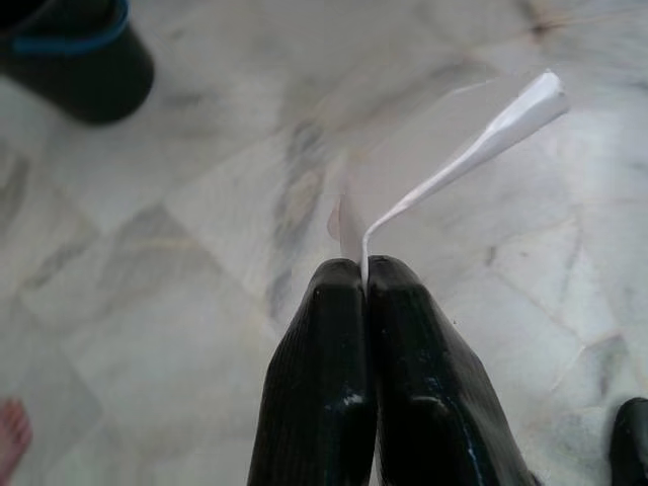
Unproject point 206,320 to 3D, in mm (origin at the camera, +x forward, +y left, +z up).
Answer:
(762, 226, -147)

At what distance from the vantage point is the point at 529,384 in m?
0.629

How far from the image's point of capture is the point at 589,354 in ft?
2.060

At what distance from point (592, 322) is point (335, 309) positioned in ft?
2.351

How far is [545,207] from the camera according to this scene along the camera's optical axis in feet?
2.296

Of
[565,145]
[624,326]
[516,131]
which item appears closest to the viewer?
[516,131]

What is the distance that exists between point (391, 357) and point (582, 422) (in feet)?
2.323

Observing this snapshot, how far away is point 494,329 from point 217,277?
49.6 centimetres

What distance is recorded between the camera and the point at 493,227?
69.7 cm

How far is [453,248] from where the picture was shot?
0.695 m

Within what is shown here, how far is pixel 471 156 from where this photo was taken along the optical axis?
0.085m

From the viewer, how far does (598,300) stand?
2.121 feet

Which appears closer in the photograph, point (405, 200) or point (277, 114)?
point (405, 200)

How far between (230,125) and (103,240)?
0.349 metres

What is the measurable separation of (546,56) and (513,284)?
19.44 inches

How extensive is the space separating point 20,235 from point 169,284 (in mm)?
355

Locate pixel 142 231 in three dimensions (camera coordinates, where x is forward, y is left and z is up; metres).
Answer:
(0.821, 0.372, 0.020)

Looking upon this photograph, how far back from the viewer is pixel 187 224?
0.808 m

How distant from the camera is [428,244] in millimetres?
705

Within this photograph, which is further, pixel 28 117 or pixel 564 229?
pixel 28 117

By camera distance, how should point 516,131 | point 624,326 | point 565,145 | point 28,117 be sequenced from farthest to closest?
point 28,117, point 565,145, point 624,326, point 516,131

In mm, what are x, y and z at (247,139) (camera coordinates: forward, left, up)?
(828, 161, 207)
